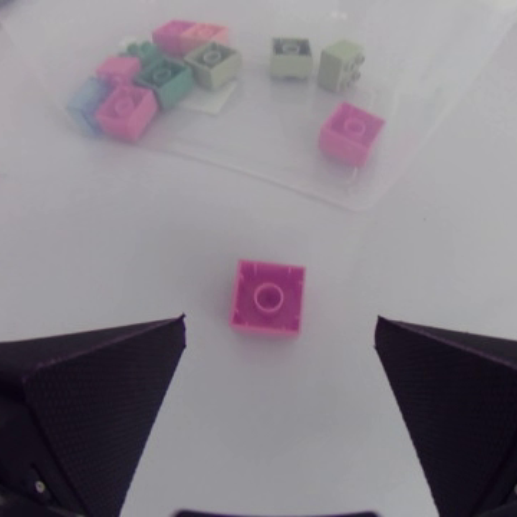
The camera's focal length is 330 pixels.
### Determine whether the pink brick at (270, 282) is narrower than 16 mm.
A: No
B: Yes
A

### What's the camera's distance to the green brick at (177, 79)?
A: 202 mm
B: 391 mm
C: 758 mm
A

